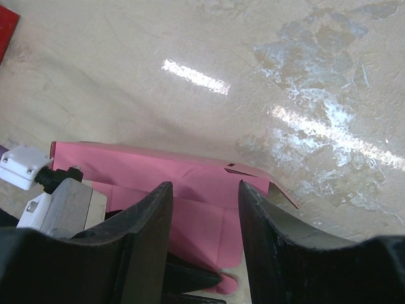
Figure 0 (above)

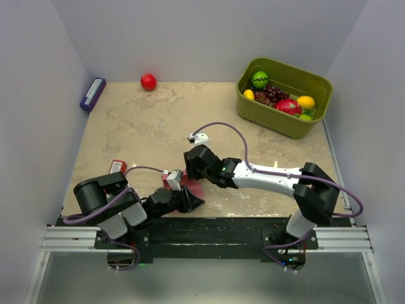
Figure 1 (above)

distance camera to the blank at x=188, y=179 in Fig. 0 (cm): 17
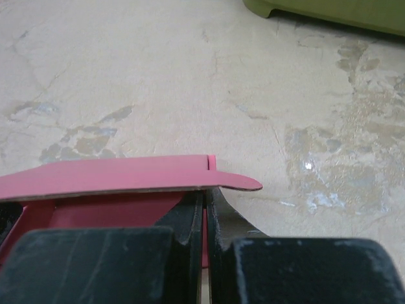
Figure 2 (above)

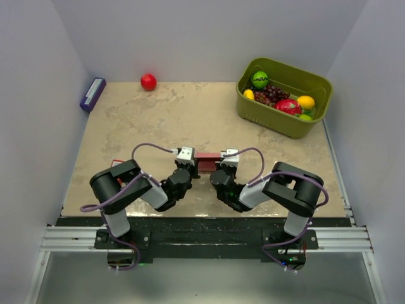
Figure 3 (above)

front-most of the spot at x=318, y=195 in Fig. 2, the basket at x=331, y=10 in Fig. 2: spot at x=318, y=195 in Fig. 2
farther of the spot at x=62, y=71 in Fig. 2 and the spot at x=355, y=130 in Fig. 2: spot at x=62, y=71 in Fig. 2
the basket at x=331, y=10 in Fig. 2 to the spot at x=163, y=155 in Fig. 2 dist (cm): 24
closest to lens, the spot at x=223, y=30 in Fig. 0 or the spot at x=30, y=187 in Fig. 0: spot at x=30, y=187 in Fig. 0
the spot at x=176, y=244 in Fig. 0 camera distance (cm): 25
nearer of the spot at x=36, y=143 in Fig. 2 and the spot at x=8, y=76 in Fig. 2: spot at x=36, y=143 in Fig. 2
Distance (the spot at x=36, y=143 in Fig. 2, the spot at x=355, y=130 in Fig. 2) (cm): 29
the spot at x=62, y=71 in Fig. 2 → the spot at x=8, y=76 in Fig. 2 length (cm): 6
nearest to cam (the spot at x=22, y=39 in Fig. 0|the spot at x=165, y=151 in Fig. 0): spot at x=165, y=151 in Fig. 0
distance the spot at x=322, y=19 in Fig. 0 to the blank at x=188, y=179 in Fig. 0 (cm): 17
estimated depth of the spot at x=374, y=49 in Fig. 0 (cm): 20
